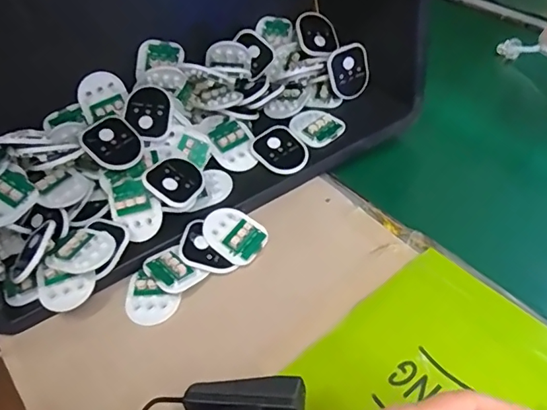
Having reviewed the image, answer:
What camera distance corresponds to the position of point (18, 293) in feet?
1.422

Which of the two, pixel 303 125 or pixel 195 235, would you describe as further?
pixel 303 125

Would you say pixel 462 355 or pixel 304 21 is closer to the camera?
pixel 462 355

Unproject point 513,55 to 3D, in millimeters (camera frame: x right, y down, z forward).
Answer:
(323, -201, 667)

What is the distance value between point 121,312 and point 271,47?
0.336 meters

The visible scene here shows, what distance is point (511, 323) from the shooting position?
38.2 cm

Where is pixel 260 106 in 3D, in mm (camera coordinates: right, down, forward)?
(-15, -115, 574)

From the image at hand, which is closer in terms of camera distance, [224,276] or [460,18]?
[224,276]

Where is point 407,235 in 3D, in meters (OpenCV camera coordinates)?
(0.124, 0.028, 0.456)

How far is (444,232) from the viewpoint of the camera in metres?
0.657

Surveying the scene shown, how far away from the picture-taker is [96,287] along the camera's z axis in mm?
440

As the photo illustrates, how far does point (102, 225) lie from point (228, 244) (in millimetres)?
122

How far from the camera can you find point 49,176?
18.58 inches

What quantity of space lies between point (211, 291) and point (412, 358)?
177 mm

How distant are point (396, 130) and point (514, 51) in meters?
0.252

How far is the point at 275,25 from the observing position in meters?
0.588

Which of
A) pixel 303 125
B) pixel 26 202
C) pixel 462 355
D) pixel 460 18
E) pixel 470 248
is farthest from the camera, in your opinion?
pixel 460 18

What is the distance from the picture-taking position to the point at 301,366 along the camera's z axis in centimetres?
37.4

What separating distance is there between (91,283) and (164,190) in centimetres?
10.3

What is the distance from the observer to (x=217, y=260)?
0.448 meters

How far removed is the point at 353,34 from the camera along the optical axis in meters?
0.563

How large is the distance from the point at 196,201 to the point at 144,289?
0.097 meters

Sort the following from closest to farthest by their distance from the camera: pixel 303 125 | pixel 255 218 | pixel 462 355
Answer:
pixel 462 355
pixel 255 218
pixel 303 125
